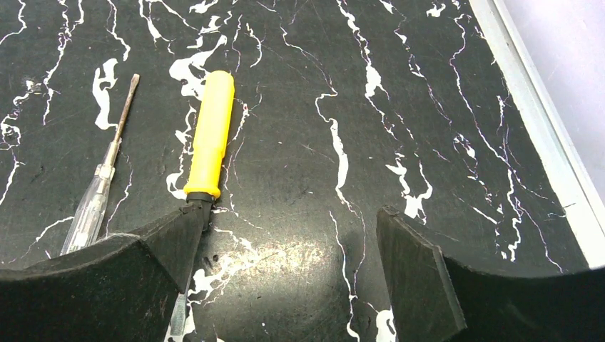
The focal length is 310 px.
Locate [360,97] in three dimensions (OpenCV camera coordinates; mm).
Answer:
(40, -54, 217)

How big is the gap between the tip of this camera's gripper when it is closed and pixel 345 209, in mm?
49

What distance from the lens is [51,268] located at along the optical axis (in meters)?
0.071

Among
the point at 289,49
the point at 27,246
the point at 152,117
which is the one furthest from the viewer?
the point at 289,49

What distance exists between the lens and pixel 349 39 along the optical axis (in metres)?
0.236

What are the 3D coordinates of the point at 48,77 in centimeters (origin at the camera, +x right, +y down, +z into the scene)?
(-15.7, -6.0, 18.9)

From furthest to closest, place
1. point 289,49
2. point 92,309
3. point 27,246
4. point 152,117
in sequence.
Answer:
point 289,49
point 152,117
point 27,246
point 92,309

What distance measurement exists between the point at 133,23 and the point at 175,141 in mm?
99

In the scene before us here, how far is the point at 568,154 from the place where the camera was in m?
0.227

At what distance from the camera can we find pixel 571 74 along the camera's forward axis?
0.852 feet

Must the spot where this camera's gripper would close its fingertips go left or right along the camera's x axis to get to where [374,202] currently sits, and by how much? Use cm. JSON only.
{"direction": "right", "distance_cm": 5.2}

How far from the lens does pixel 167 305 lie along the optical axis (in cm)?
11.2

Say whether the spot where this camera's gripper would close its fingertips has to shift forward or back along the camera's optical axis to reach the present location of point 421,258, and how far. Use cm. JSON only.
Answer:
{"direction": "back", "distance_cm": 5.6}

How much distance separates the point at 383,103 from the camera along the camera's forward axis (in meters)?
0.217

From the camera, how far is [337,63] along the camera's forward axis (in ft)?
0.738

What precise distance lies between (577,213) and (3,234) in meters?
0.340

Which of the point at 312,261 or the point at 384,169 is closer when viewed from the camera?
the point at 312,261

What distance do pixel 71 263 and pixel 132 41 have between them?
0.599ft

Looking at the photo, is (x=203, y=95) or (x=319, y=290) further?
(x=203, y=95)

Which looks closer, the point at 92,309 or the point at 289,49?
the point at 92,309

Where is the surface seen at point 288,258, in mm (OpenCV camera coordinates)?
(-8, 46, 169)

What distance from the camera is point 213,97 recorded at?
0.182 meters

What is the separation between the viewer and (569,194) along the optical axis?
212 mm

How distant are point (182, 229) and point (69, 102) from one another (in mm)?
127

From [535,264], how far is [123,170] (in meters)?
0.252

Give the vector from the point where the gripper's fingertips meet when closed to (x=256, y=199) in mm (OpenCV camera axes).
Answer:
(-19, -3, 30)

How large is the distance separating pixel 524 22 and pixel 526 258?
0.760ft
